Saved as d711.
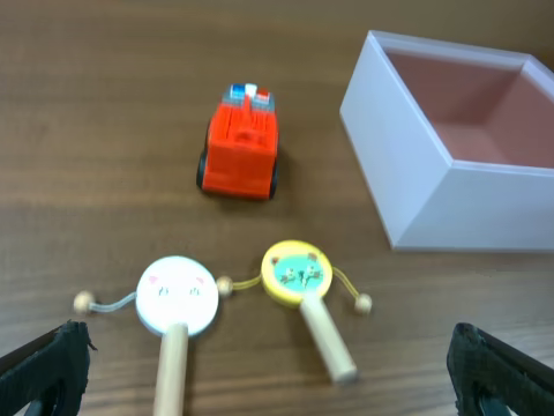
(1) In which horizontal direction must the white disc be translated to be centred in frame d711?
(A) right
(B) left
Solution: A
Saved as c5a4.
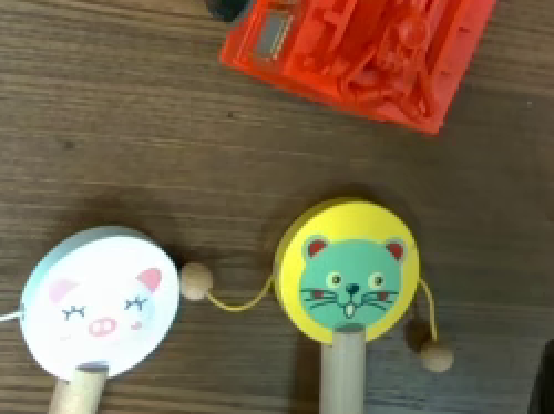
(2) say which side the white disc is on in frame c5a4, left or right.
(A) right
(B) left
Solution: B
